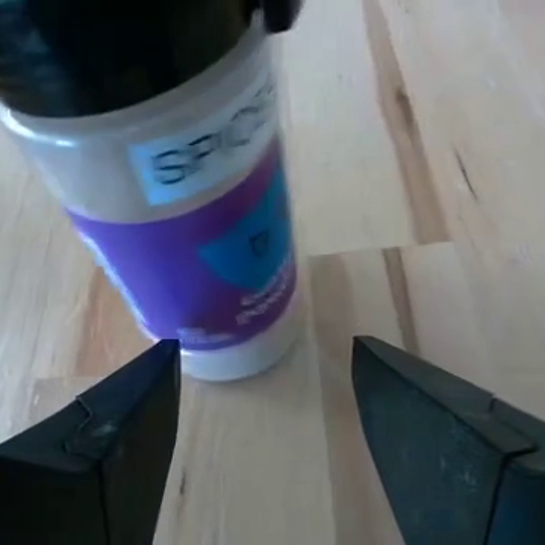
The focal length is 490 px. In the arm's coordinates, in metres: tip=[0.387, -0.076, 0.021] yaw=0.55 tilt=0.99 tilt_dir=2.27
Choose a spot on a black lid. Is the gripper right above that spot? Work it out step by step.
Black lid: at (77, 58)
Where the gripper would land: (277, 408)
Gap right in the image ~ -0.013 m
Gap up in the image ~ 0.011 m
Image right, in the arm's axes = (cos(yaw), sin(yaw)) = (cos(0.55), sin(0.55)) = (0.853, 0.523)
Image up, in the arm's axes = (-sin(yaw), cos(yaw)) = (-0.523, 0.853)
Move = gap right * image right + gap up * image up = -0.013 * (0.853, 0.523) + 0.011 * (-0.523, 0.853) = (-0.017, 0.003) m
New position = tip + move = (0.387, -0.076) + (-0.017, 0.003) = (0.370, -0.073) m
Distance to move = sqrt((-0.017)**2 + 0.003**2) = 0.017 m
Lined up (within 0.02 m)? 0.017 < 0.02, so yes
